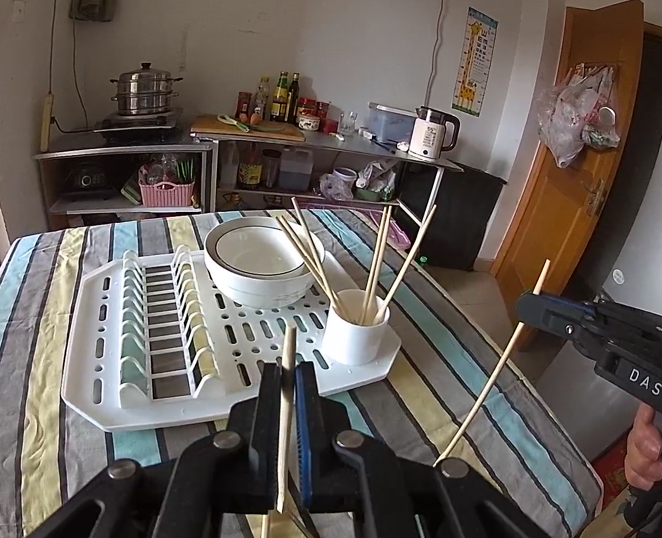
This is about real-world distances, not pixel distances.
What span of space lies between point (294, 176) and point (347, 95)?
1.721 ft

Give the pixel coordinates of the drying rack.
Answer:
(235, 395)

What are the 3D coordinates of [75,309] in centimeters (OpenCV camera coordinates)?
(-31.6, 4.9, 33.5)

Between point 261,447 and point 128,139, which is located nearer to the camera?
point 261,447

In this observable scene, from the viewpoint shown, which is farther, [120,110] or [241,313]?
[120,110]

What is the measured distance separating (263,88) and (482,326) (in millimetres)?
1672

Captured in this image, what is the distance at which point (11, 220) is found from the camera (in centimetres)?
78.2

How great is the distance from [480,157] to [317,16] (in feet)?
4.416

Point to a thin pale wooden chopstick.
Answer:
(284, 435)

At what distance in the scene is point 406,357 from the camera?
428 mm

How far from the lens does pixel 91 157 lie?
3.566 feet

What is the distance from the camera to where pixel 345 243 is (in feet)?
2.118

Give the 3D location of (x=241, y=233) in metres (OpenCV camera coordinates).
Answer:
(-0.122, -0.050, 0.455)

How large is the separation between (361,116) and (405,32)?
0.561 m

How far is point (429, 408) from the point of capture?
14.31 inches

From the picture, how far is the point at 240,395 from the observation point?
1.037ft

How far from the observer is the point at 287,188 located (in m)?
1.666

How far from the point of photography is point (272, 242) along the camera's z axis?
18.43 inches
